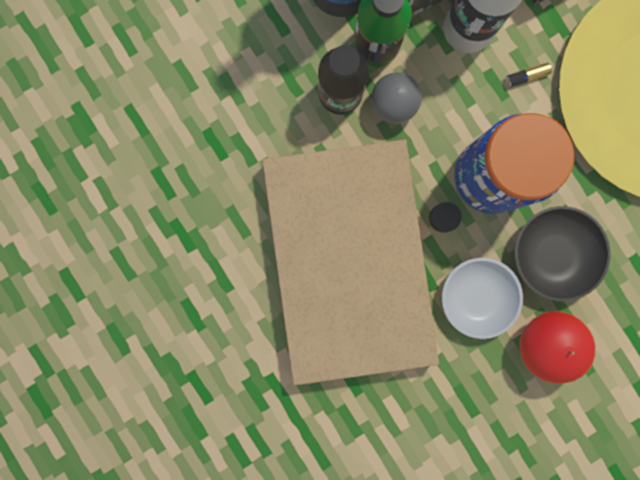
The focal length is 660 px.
Q: I need the actual distance from the cap located at (445, 217) to the bowl located at (482, 298), not the on-screen one.
A: It's about 10.4 cm.
Q: For this image, determine the depth of the bowl located at (482, 298).
A: 75.3 cm, roughly.
Q: If I drew a straight line from the box located at (350, 262) to the battery located at (528, 74), how long would it be?
A: 29.8 cm or so.
